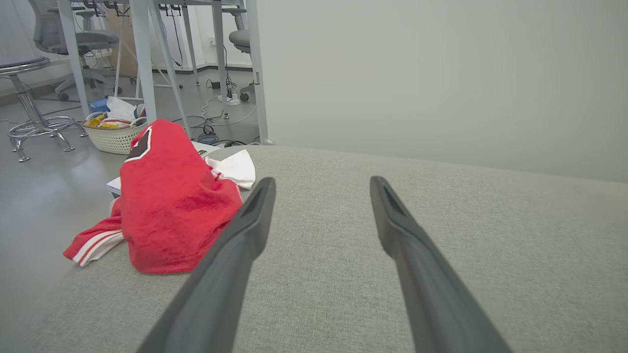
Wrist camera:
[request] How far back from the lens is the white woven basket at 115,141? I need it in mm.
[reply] 1124mm
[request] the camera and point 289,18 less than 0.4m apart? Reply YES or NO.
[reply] NO
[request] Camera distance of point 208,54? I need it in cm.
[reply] 296cm
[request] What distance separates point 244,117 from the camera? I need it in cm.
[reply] 165cm
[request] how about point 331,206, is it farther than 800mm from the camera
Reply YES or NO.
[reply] NO
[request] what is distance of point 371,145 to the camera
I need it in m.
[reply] 0.71m
